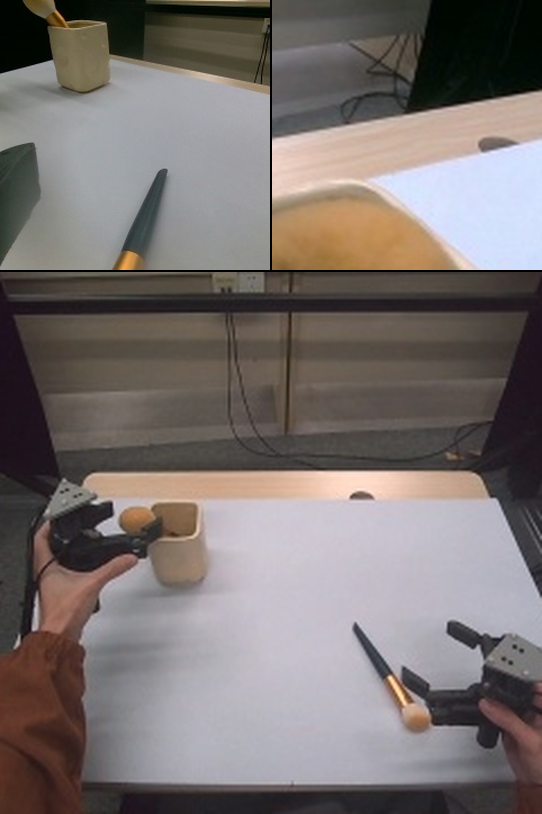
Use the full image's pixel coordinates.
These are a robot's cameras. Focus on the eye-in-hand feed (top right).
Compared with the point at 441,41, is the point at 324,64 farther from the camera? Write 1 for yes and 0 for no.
1

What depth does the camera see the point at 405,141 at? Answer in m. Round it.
Roughly 0.5 metres.

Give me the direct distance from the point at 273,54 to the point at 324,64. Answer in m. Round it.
Roughly 0.2 metres.

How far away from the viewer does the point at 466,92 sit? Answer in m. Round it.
Roughly 1.6 metres.

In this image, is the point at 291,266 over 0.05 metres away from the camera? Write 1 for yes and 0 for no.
1

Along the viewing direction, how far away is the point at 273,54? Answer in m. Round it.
Roughly 1.7 metres.

